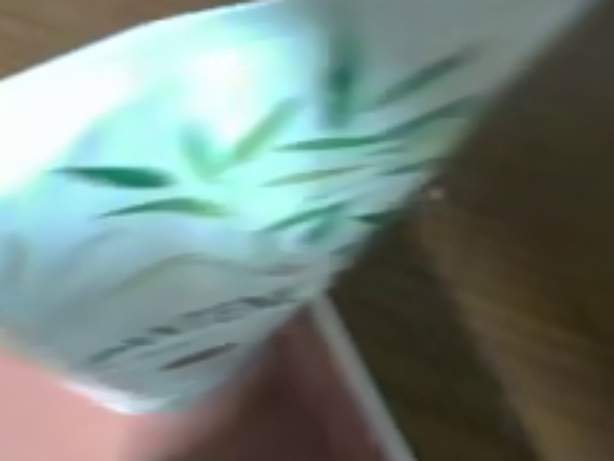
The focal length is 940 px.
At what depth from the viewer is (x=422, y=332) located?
290 millimetres

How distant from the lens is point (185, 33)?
7.8 cm

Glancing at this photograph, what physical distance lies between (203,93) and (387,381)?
0.21 metres

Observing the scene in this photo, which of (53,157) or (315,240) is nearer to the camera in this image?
(53,157)

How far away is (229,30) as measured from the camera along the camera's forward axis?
7.9 cm

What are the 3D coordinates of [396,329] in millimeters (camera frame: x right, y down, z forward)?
(25, 30, 289)

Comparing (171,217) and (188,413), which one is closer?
(171,217)

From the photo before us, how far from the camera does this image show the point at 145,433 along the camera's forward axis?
0.882ft

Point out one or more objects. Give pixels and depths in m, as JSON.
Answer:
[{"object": "leaf-printed pouch", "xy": [145, 217], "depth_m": 0.100}]

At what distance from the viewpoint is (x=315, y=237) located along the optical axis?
119 mm

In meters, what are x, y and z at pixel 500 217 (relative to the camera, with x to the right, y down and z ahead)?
(0.058, -0.004, 0.303)

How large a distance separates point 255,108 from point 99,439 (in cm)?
20.1

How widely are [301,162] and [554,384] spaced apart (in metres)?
0.21

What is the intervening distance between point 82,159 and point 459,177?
228mm

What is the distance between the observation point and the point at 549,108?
31.4 cm

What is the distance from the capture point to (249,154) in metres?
0.10

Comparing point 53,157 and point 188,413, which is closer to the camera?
point 53,157

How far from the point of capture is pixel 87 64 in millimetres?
77
